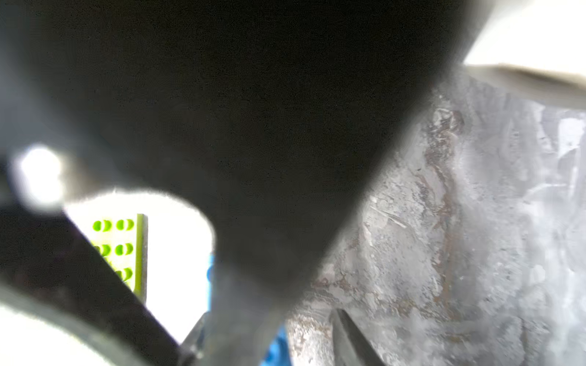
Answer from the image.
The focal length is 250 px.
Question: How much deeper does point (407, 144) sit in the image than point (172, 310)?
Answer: 3.2 cm.

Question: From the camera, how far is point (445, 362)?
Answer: 18.3 cm.

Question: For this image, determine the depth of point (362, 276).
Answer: 18.4 cm.

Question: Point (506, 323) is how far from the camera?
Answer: 19.1 cm.

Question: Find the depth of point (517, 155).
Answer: 20.8 cm.

